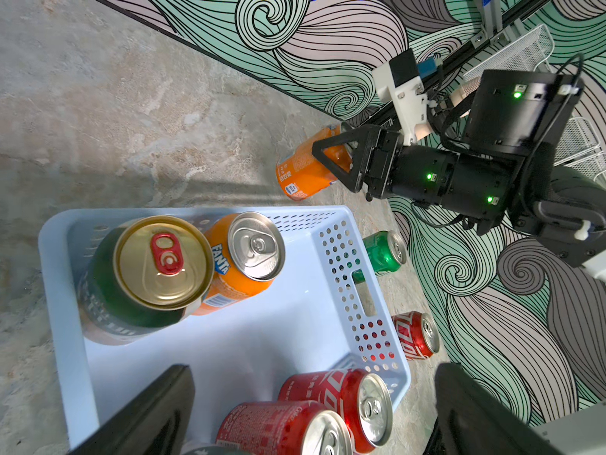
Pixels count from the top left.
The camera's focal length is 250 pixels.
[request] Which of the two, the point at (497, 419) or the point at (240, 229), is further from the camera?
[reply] the point at (240, 229)
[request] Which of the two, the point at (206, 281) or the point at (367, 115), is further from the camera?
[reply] the point at (367, 115)
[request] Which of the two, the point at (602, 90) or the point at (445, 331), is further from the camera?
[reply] the point at (445, 331)
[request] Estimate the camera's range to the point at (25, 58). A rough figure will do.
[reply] 247 millimeters
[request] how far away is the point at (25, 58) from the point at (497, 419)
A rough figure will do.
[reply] 405 millimeters
